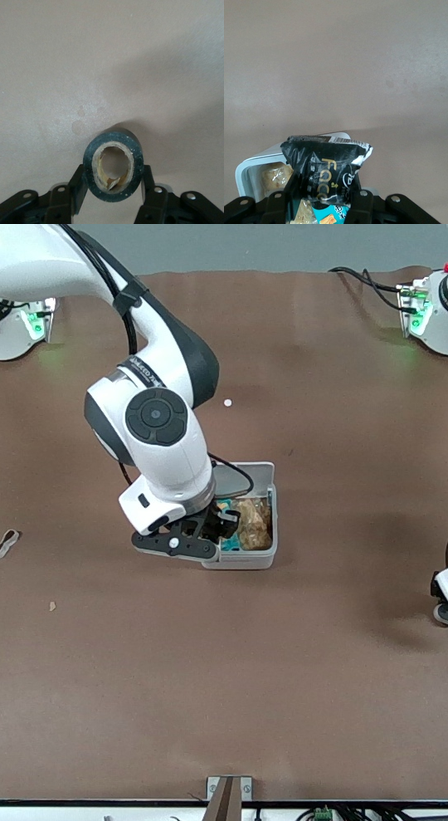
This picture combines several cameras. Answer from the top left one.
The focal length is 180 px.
Is pixel (185,189) nearer to the point the photo was taken from than the black tape roll at (115,137)? Write 1 for yes and 0 for no.
Answer:
0
From where the camera stands, is pixel (213,11) or pixel (145,181) closer?
Answer:
pixel (145,181)
How far from the camera would you say pixel (96,158) is (metres)? Round it. Digits only.
Answer:
0.15
Taking pixel (20,204) as the reference, how far behind it is pixel (96,42) in depth (metres)? Round it. Digits only.
Answer:
0.06
Range to pixel (144,172) (metres)? Round it. Digits only.
Answer:
0.14
